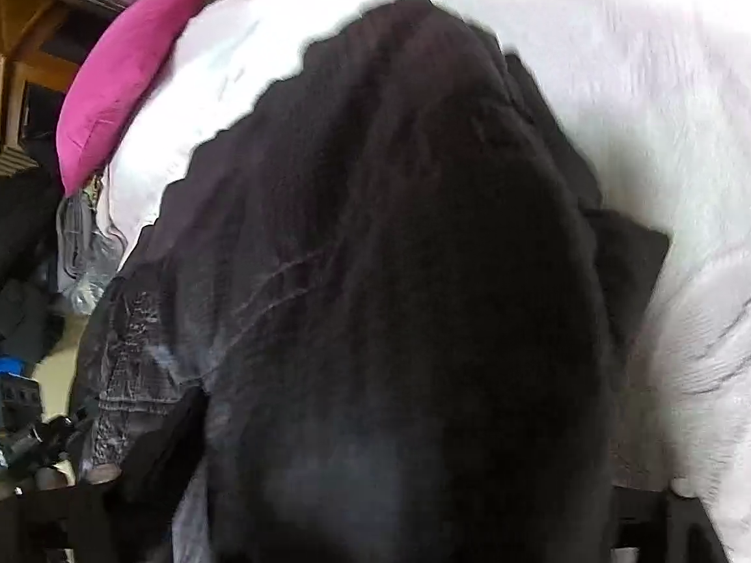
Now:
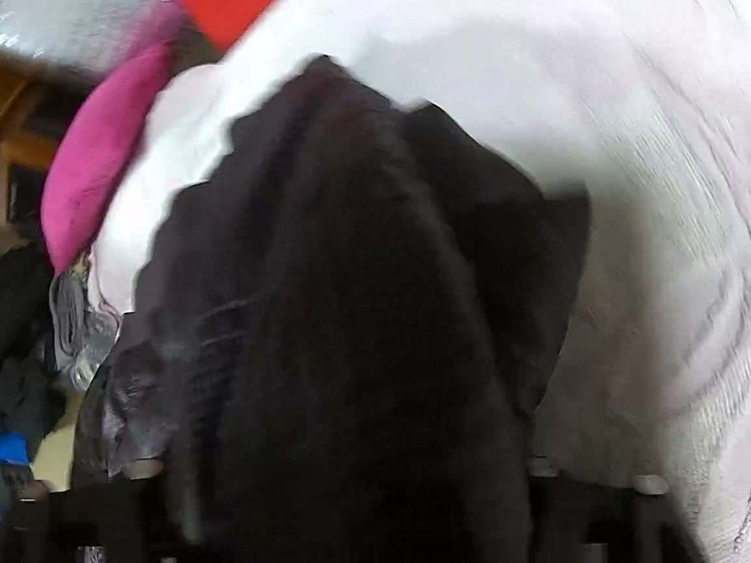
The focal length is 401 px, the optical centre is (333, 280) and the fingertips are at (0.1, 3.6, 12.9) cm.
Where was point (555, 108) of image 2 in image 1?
[619, 84]
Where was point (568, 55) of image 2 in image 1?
[639, 34]
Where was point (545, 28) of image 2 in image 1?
[620, 3]
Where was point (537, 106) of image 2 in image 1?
[603, 80]
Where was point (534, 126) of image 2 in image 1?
[595, 98]
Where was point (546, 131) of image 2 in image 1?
[604, 104]
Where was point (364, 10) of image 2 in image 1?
out of view
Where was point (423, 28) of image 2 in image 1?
out of view
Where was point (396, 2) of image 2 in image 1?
out of view
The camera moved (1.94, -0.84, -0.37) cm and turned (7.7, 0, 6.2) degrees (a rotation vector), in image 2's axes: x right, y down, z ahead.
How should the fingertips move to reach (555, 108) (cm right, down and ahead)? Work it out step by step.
Same point in image 1: (619, 84)
Lens distortion: too large to triangulate
Estimated depth ≈ 11.6 cm
Right of the camera ≈ 7.8 cm
Down from the camera ≈ -6.1 cm
From the fingertips = (right, down, depth) − fingertips = (7.8, -6.1, 11.6) − (0.1, 3.6, 12.9) = (7.7, -9.7, -1.3) cm
Would the fingertips close on that exact spot? no
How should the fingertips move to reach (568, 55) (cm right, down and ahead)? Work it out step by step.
Same point in image 1: (639, 34)
Lens distortion: too large to triangulate
Estimated depth ≈ 11.3 cm
Right of the camera ≈ 8.8 cm
Down from the camera ≈ -8.4 cm
From the fingertips = (right, down, depth) − fingertips = (8.8, -8.4, 11.3) − (0.1, 3.6, 12.9) = (8.7, -12.0, -1.6) cm
Would the fingertips close on that exact spot? no
